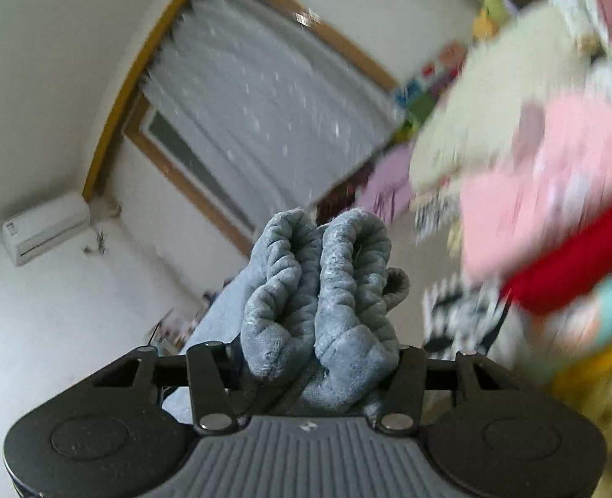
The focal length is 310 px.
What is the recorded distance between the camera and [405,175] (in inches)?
49.95

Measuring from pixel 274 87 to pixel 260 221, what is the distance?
0.845 meters

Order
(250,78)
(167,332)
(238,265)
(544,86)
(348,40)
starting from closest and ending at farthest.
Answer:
(544,86) < (348,40) < (250,78) < (167,332) < (238,265)

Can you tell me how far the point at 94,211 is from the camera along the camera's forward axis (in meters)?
2.232

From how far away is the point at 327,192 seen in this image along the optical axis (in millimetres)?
1764

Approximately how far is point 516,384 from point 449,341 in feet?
1.338

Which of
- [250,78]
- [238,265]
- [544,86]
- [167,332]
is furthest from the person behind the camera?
[238,265]

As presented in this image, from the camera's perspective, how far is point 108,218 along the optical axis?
2351 millimetres

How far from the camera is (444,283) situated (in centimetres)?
56.2

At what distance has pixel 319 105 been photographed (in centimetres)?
156.2

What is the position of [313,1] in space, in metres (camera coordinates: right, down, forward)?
(0.041, -1.449, 1.370)

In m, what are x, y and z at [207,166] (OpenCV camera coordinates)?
(-0.654, -0.547, 1.929)

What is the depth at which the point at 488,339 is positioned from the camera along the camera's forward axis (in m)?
0.351

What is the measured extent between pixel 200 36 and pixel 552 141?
209.0 cm

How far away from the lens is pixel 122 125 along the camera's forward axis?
2032 mm

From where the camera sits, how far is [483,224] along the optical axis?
0.214 m

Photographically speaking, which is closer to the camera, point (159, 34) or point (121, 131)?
point (159, 34)

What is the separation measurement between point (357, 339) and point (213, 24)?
83.54 inches

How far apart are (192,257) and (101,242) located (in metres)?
0.832

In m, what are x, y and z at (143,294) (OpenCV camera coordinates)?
(-1.296, 0.350, 2.192)

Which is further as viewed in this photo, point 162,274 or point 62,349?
point 162,274

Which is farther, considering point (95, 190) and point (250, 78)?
point (95, 190)

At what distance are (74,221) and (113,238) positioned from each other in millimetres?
395
